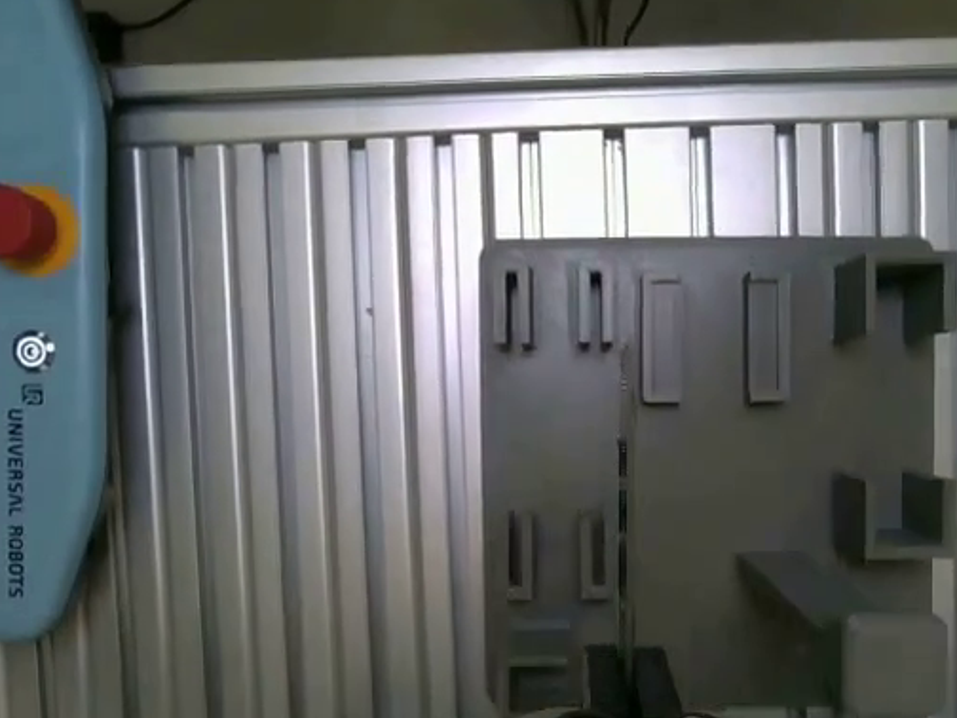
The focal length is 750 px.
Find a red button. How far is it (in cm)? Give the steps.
Position in the image: (8, 221)
Endpoints: (4, 257), (17, 188)
Apparent size = √((17 − 4)² + (257 − 188)²) = 70 px
Real size ≈ 2.8 cm
Distance = focal length × real size ÷ apparent size = 750 × 2.8 ÷ 70 = 30.0 cm
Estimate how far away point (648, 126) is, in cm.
34.7
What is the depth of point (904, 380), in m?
0.341
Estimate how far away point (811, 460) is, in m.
0.341
